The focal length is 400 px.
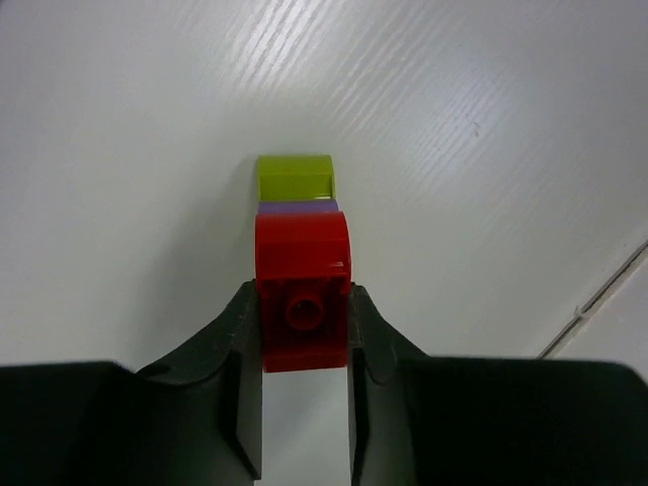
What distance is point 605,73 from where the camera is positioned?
184 millimetres

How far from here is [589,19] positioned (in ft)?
0.575

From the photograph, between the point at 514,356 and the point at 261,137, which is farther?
the point at 514,356

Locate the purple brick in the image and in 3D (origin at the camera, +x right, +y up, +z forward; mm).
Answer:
[296, 208], at (-12, 13, 149)

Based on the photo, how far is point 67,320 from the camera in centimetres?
18.6

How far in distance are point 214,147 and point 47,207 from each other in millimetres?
76

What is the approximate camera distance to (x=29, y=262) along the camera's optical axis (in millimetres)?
175

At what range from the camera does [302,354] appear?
0.142 meters

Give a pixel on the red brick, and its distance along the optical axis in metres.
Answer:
(302, 267), 0.131 metres

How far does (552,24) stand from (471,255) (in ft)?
0.363

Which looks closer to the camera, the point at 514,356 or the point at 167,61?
the point at 167,61

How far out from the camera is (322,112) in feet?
0.565

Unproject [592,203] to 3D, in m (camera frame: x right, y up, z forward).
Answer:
(0.138, 0.021, 0.205)

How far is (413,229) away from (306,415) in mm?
120

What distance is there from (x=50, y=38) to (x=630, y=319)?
0.318m

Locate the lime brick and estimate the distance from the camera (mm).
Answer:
(295,177), 163 mm

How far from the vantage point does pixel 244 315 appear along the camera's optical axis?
109mm

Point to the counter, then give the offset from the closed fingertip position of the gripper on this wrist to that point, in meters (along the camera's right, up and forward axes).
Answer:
[486,152], offset (0.082, 0.062, 0.039)

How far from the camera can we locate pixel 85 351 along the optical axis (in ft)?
0.630

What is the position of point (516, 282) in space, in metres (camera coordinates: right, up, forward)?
(0.102, -0.021, 0.214)

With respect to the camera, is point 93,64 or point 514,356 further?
point 514,356
